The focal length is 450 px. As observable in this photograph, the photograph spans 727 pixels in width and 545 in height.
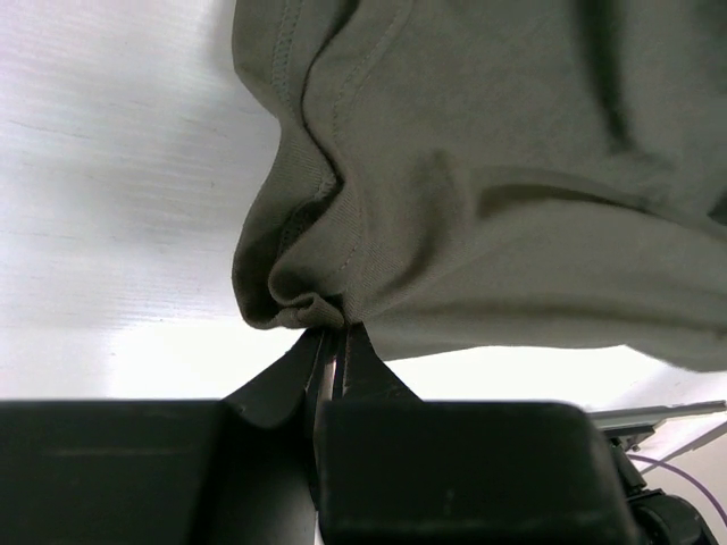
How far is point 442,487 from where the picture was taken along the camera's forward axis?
0.099 ft

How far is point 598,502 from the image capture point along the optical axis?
30 mm

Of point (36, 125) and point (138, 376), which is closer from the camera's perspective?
point (36, 125)

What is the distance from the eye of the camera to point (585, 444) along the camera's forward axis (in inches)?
1.28

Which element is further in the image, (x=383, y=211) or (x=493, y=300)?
(x=493, y=300)

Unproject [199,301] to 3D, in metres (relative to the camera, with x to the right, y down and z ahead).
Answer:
(-0.072, 0.011, 0.206)

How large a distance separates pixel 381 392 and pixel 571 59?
15.2cm

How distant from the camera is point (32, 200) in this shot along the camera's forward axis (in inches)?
5.94

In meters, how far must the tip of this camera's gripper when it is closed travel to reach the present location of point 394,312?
0.06

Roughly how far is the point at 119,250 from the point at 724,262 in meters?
0.34

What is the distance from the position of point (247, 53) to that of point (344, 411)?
126 mm

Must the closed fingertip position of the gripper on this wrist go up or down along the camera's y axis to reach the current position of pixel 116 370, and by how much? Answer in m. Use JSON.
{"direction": "down", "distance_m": 0.031}

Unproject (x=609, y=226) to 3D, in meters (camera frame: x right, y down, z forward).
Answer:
(0.132, -0.026, 0.229)

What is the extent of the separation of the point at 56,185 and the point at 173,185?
3.7cm

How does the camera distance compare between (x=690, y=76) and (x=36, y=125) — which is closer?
(x=36, y=125)

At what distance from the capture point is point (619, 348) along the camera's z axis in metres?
0.38

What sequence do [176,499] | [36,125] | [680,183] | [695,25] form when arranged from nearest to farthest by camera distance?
[176,499] → [36,125] → [695,25] → [680,183]

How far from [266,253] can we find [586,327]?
0.720 feet

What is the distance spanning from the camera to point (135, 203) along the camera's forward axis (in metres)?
0.16

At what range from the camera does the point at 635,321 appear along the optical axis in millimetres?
292

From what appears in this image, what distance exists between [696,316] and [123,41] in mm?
368

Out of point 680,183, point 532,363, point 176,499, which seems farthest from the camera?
point 532,363

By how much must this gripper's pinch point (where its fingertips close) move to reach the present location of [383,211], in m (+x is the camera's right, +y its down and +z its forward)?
(0.016, -0.042, 0.024)

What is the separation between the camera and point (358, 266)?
16.9cm

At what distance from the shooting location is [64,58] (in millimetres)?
125

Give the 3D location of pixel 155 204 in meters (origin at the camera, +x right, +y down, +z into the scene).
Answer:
(-0.074, -0.027, 0.165)

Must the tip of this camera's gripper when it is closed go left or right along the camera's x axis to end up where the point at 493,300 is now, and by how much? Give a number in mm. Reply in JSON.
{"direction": "right", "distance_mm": 78}
